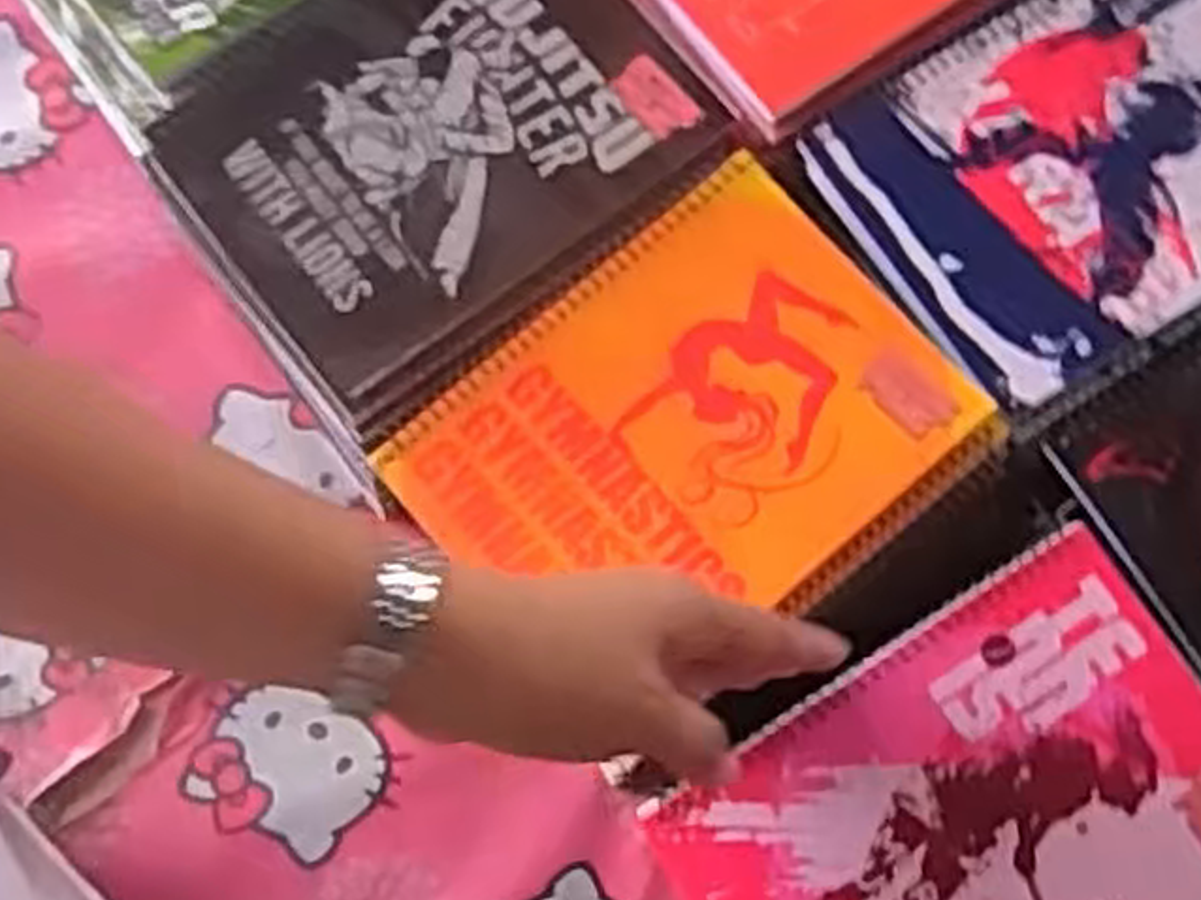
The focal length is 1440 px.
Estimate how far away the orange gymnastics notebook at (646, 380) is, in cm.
56.2
